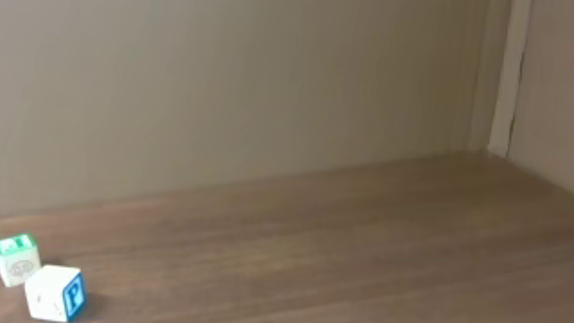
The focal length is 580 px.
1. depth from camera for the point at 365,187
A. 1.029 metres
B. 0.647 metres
B. 0.647 metres
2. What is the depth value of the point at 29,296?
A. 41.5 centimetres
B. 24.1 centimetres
A. 41.5 centimetres
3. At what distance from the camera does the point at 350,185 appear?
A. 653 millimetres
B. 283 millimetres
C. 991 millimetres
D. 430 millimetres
A. 653 millimetres
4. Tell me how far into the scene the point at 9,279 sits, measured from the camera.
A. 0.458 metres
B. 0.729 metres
A. 0.458 metres
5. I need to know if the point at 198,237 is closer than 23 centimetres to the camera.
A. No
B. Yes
A. No
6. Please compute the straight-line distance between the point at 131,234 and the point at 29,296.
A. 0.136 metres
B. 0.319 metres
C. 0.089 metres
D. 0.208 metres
A. 0.136 metres
